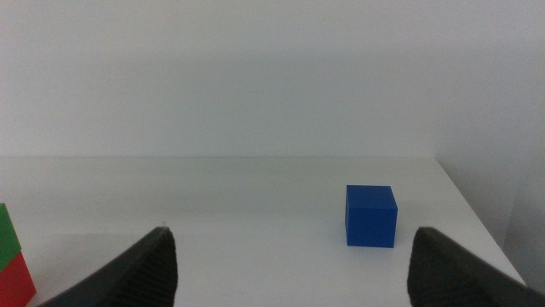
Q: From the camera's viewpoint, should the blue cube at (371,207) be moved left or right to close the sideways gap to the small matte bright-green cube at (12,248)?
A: Left
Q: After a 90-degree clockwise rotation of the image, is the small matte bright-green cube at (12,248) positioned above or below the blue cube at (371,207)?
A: Above
